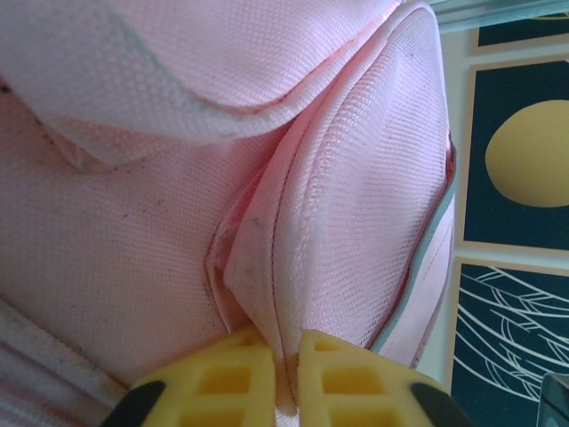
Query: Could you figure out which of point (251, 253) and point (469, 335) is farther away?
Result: That would be point (469, 335).
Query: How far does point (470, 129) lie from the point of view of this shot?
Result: Somewhere near 25.1 inches.
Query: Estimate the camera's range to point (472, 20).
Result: Estimated at 24.4 inches.
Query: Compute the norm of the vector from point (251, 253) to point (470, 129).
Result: The distance is about 26.7 inches.
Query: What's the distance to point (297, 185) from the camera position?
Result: 3.2 inches from the camera.
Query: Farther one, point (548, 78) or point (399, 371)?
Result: Point (548, 78), by depth.
